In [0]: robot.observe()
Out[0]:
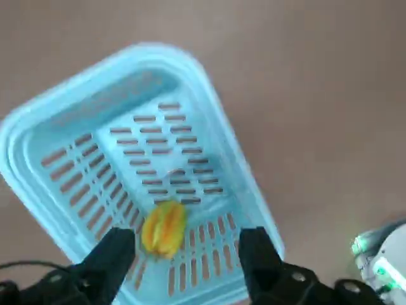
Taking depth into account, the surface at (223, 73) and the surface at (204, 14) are 91mm apart.
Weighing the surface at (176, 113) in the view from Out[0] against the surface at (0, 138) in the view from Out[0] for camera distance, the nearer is the surface at (0, 138) in the view from Out[0].
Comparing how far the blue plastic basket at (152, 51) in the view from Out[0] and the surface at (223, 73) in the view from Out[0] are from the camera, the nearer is the blue plastic basket at (152, 51) in the view from Out[0].
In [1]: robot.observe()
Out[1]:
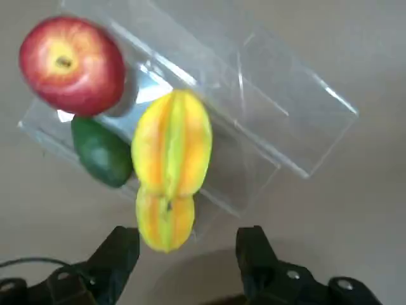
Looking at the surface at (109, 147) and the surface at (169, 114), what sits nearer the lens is the surface at (169, 114).
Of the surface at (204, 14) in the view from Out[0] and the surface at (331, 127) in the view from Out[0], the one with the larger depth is the surface at (331, 127) in the view from Out[0].
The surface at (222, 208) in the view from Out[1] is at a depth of 388mm.
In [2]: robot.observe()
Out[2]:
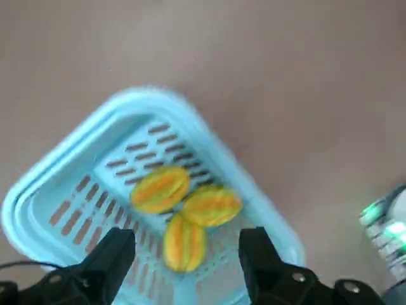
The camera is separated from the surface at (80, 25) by 349mm.
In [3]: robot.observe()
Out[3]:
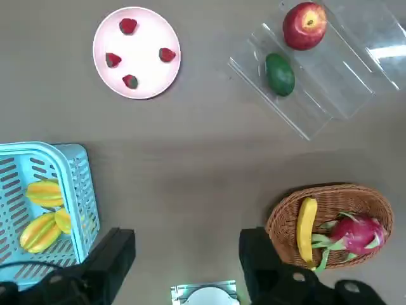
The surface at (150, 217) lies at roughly 679mm from the camera.
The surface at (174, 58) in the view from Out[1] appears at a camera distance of 340mm.
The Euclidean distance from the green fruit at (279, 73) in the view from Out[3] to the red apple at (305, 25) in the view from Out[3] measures 110mm.
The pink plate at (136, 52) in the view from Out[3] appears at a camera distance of 570mm.
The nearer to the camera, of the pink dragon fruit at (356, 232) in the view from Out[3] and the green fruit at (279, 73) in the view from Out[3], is the green fruit.
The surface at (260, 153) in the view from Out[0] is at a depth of 447mm.
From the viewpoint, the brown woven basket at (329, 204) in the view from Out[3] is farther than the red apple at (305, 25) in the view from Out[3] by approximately 245mm.
